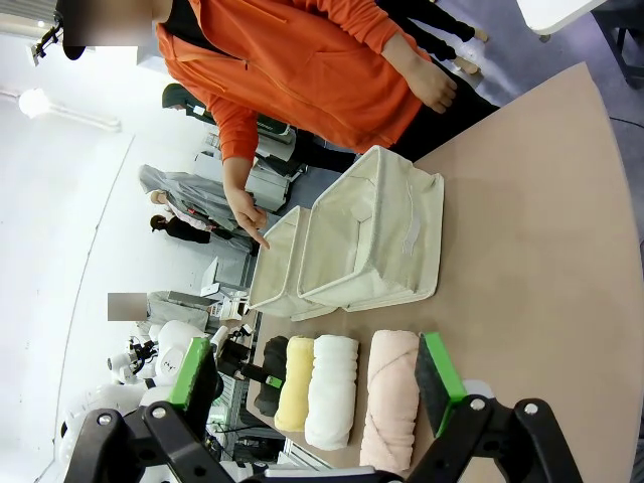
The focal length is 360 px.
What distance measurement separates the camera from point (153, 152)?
18.699ft

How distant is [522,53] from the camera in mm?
1567

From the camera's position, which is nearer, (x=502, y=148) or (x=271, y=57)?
(x=502, y=148)

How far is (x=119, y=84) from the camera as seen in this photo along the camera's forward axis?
439.1cm

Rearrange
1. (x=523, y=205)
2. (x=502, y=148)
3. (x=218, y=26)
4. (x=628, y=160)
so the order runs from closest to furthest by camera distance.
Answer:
(x=523, y=205)
(x=502, y=148)
(x=218, y=26)
(x=628, y=160)

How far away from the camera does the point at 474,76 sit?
1911 mm

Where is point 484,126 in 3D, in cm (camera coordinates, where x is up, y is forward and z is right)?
(20.2, 53.4, 26.2)

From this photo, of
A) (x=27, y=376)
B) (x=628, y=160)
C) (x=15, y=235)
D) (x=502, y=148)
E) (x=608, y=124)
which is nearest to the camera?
(x=608, y=124)

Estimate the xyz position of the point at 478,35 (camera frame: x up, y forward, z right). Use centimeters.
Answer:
(137.5, 192.2, 99.1)

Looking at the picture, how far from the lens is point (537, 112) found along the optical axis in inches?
17.04

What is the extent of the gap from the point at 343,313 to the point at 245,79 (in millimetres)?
566

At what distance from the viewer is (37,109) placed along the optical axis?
3.46m

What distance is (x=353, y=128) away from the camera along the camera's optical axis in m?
0.83

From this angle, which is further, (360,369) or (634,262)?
(360,369)

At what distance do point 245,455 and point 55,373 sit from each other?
3.56 meters

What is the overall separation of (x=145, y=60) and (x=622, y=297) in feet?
16.68

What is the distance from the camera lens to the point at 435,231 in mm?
565

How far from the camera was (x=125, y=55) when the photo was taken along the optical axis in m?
3.92

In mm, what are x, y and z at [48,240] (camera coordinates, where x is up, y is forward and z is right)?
(132, 4290, -4026)

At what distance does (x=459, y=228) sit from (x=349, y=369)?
0.31 metres

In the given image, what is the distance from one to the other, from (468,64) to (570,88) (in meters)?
1.82

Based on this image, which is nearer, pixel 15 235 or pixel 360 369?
pixel 360 369

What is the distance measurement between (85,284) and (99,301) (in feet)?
1.09
